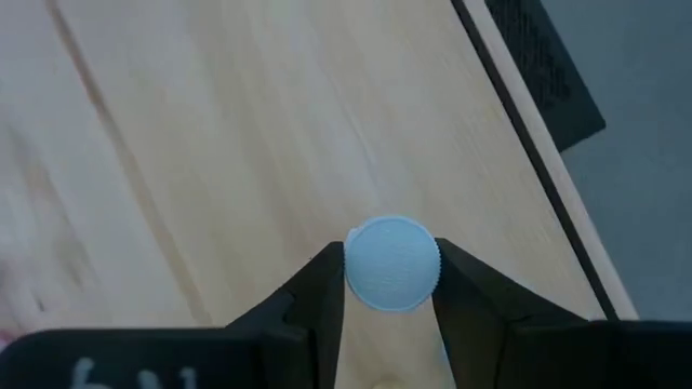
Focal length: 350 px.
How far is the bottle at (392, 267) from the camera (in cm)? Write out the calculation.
Physical span ≈ 2.5 cm
Endpoints: (392, 216), (392, 310)
Apparent span = 310 - 216 = 94 px
Depth = focal length · physical span / apparent span = 350 · 2.5 / 94 = 9.3 cm
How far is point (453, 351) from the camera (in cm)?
8.1
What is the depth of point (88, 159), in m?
0.223
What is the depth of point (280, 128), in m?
0.188
